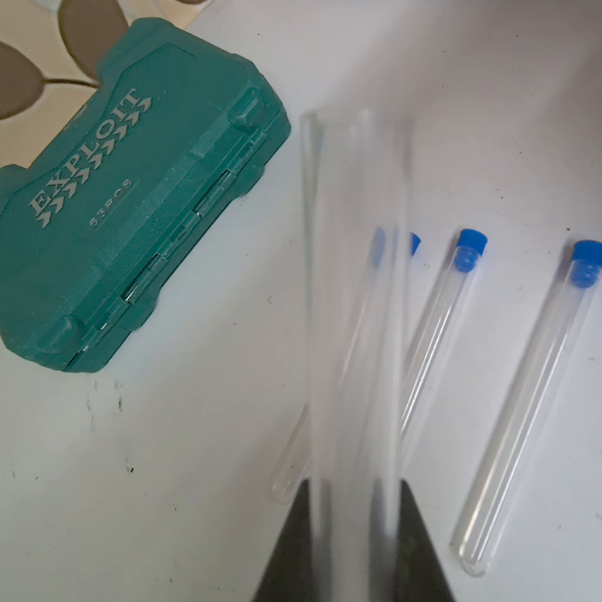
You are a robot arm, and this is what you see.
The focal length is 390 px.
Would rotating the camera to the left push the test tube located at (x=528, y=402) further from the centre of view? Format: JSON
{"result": "yes"}
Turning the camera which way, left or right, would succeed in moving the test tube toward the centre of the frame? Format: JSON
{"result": "right"}
